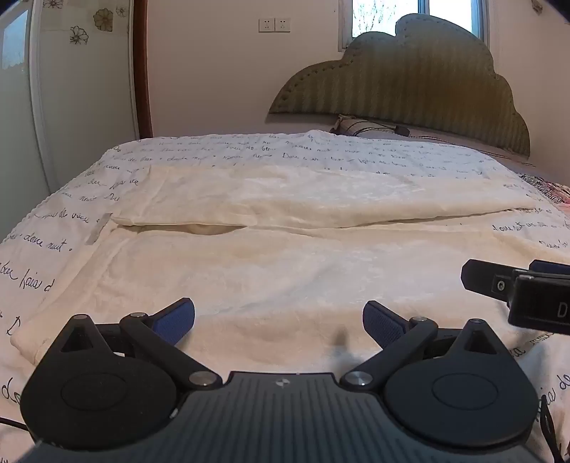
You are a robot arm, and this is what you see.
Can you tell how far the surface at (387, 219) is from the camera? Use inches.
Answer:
13.2 inches
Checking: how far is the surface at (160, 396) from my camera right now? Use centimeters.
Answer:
5.0 centimeters
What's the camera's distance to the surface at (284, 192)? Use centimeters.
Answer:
38.2 centimeters
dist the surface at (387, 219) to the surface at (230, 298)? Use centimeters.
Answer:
23.0 centimeters
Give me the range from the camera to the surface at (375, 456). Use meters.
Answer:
0.036 meters
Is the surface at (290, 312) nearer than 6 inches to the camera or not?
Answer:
no
